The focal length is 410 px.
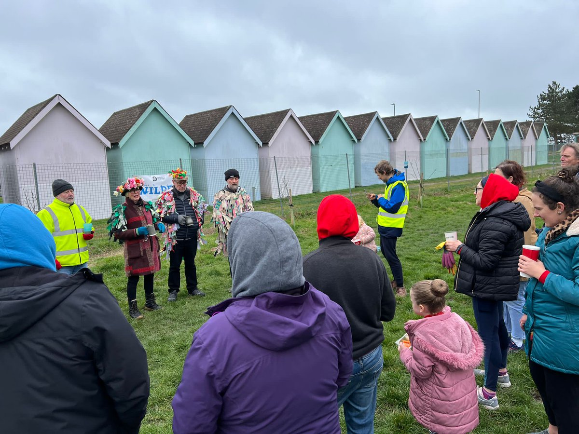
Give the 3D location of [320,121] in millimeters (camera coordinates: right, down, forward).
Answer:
(1901, -5851, 25000)

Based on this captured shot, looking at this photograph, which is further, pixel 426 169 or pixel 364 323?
pixel 426 169

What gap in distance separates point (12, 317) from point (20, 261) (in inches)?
10.1

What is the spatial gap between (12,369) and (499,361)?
3.27 m

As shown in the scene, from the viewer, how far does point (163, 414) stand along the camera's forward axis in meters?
3.48

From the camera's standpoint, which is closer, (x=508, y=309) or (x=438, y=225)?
(x=508, y=309)

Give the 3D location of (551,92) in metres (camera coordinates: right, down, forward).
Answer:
(36.29, -17.26, 56.62)

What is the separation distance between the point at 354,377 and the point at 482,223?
164 cm

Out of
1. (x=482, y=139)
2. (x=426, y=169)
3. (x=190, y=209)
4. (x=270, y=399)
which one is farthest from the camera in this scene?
(x=482, y=139)

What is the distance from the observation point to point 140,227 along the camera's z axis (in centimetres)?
550

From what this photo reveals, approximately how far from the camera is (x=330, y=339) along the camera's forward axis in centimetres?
162

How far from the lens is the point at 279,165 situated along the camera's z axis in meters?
21.4

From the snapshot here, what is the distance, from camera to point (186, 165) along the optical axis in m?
18.4

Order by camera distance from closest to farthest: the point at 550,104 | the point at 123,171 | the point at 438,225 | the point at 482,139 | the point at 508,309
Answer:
the point at 508,309 < the point at 438,225 < the point at 123,171 < the point at 482,139 < the point at 550,104

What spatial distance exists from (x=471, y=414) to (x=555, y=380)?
589 millimetres

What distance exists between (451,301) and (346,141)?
68.9 ft

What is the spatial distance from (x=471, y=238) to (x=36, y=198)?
1013 cm

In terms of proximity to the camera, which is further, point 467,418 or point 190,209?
point 190,209

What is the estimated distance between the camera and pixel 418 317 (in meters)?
5.13

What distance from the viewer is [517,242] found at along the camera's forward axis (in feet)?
10.3

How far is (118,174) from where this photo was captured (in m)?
16.2

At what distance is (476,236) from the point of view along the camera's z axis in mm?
3178

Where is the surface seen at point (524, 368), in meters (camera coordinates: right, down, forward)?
(2.23, 1.43, 3.88)
